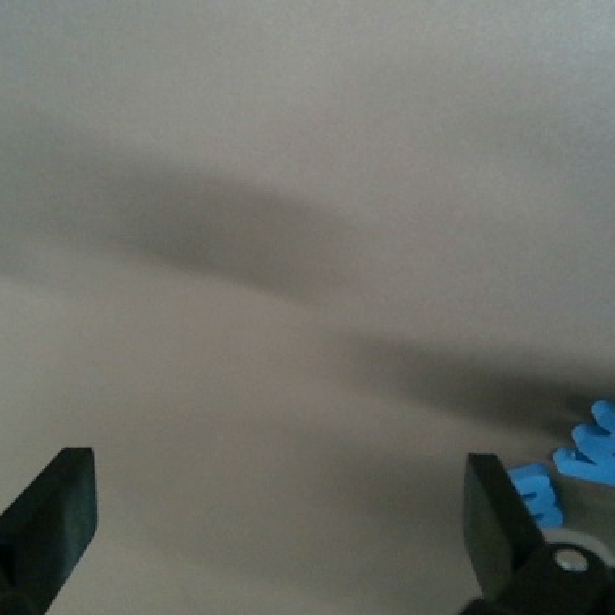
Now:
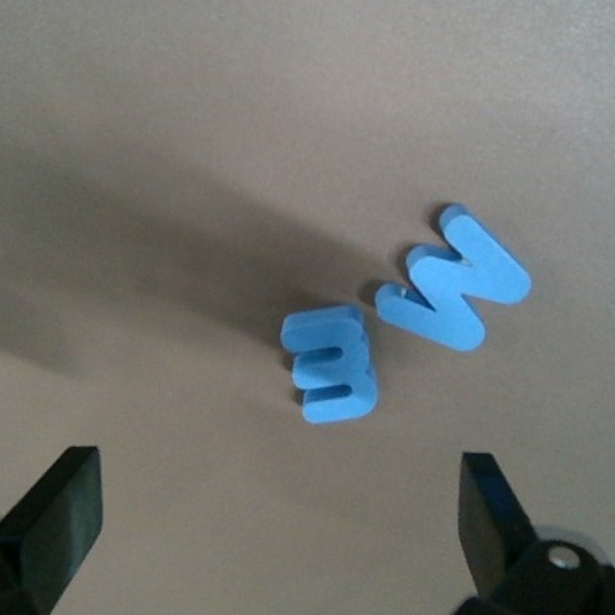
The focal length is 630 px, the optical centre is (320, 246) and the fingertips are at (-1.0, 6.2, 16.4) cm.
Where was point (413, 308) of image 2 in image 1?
[581, 465]
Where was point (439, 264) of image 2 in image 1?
[594, 438]
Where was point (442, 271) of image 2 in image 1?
[596, 441]
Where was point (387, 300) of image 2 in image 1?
[563, 461]
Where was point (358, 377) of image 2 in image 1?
[550, 510]
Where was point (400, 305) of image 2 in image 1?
[572, 463]
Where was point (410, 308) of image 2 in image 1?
[579, 465]
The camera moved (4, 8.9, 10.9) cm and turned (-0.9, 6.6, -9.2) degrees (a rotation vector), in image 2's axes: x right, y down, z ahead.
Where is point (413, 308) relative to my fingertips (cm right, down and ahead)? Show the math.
Same point in image 1: (581, 465)
Lens distortion: small
Without the rotation = (581, 465) rotated by (0.9, -6.6, 9.2) degrees = (463, 478)
Parallax in y = 478 - 308 = 170 px
Pixels from centre = 478 - 246 = 232 px
Depth = (focal length * move down - pixels from centre * move ahead) / parallax = (630 * 8.9 - 232 * 10.9) / 170 = (5607 - 2528.8) / 170 = 3078.2 / 170 = 18.1 cm
Right of the camera = (x - centre x) * depth / focal length = (413 - 320) * 18.1 / 630 = 2.7 cm
Down from the camera = (y - centre y) * depth / focal length = (308 - 246) * 18.1 / 630 = 1.8 cm
Offset = (right, down, depth) - fingertips = (2.7, 1.8, 18.1) - (-1.0, 6.2, 16.4) = (3.7, -4.4, 1.7) cm
Would the fingertips close on that exact spot? no
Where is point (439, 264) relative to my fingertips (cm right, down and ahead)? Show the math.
Same point in image 1: (594, 438)
Lens distortion: small
Without the rotation = (594, 438) rotated by (0.9, -6.6, 9.2) degrees = (479, 454)
Parallax in y = 454 - 264 = 190 px
Pixels from centre = 454 - 246 = 208 px
Depth = (focal length * move down - pixels from centre * move ahead) / parallax = (630 * 8.9 - 208 * 10.9) / 190 = (5607 - 2267.2) / 190 = 3339.8 / 190 = 17.6 cm
Right of the camera = (x - centre x) * depth / focal length = (439 - 320) * 17.6 / 630 = 3.3 cm
Down from the camera = (y - centre y) * depth / focal length = (264 - 246) * 17.6 / 630 = 0.5 cm
Offset = (right, down, depth) - fingertips = (3.3, 0.5, 17.6) - (-1.0, 6.2, 16.4) = (4.3, -5.7, 1.2) cm
Would the fingertips close on that exact spot? no
